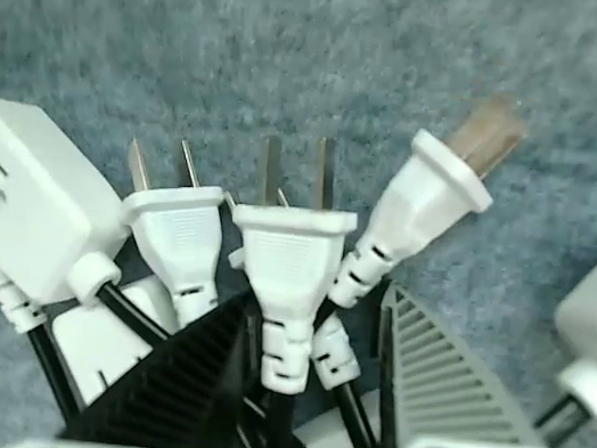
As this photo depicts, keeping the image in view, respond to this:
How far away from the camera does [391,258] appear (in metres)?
0.115

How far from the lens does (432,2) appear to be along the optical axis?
0.124m

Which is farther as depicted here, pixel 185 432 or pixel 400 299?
pixel 400 299

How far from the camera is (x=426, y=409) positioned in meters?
0.088

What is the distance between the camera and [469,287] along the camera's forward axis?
0.436 feet

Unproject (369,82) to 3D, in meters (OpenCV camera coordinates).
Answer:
(0.018, -0.036, 0.130)

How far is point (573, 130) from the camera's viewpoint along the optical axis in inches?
4.82

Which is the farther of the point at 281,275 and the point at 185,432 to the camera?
the point at 281,275

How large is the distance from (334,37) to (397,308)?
0.225 feet

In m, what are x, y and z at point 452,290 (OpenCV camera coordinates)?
(0.040, 0.017, 0.134)

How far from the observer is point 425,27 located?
125 mm

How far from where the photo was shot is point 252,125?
0.458ft

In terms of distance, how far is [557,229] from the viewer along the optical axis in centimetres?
12.6

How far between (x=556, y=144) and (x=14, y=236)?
139mm

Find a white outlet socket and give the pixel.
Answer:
(24, 209)

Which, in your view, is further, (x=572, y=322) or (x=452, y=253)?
(x=452, y=253)

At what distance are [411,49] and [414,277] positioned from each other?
5.7 cm

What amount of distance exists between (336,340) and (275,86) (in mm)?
67
